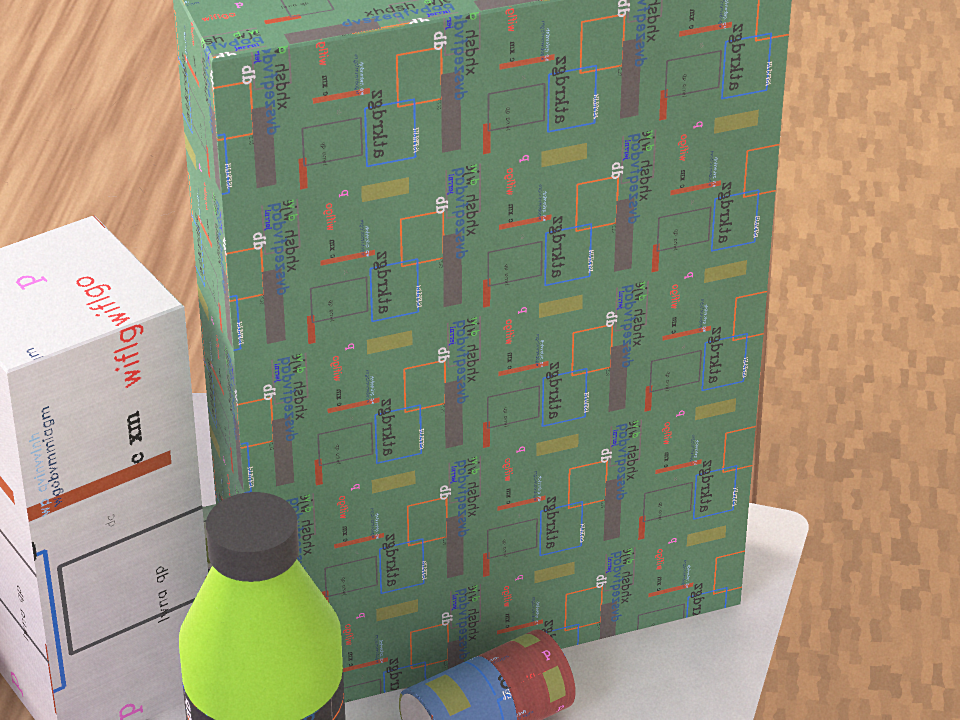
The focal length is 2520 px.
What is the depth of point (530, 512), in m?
0.97
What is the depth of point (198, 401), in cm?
109.3
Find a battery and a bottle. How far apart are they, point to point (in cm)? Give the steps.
Battery: pixel (497, 685), depth ~ 96.1 cm
Bottle: pixel (259, 623), depth ~ 83.1 cm
Gap in the image plane ~ 8.8 cm
Depth gap = 96.1 - 83.1 = 13.0 cm
Straight-line distance = sqrt(gap in the image plane**2 + depth gap**2) = sqrt(8.8**2 + 13.0**2) = 15.7 cm
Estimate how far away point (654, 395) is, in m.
0.95
